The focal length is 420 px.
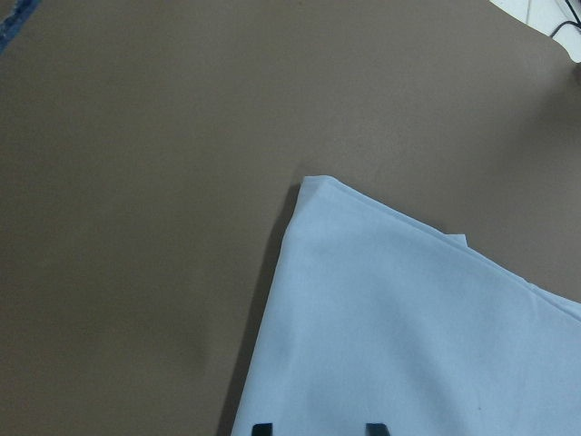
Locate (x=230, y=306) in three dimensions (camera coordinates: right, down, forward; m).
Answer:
(-0.030, 0.042, 0.207)

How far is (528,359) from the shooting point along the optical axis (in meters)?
0.273

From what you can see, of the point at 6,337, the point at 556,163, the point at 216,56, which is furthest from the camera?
the point at 556,163

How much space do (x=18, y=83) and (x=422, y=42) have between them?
0.256m

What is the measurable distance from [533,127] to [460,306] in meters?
0.169

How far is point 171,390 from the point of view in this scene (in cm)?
18.8

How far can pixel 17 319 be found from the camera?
0.172 metres

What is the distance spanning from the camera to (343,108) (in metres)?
0.264

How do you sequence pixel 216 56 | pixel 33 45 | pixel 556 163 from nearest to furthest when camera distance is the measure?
pixel 33 45 → pixel 216 56 → pixel 556 163

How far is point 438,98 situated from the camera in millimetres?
299

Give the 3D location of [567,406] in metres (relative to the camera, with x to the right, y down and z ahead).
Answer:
(0.182, 0.122, 0.276)

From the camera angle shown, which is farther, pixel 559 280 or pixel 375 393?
pixel 559 280

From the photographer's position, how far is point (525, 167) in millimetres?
317

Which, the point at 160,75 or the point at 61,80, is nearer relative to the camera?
the point at 61,80

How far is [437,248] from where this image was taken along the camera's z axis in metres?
0.265

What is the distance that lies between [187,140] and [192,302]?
8.3 centimetres

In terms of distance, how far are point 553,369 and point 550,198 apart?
12.5 cm

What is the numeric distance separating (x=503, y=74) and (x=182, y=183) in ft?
0.889

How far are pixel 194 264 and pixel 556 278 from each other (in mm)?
256

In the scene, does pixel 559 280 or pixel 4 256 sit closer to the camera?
pixel 4 256

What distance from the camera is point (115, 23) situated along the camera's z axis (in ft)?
0.717

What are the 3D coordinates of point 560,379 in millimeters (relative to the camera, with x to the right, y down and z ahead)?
(179, 105, 279)

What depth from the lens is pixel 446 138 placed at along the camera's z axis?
292 millimetres
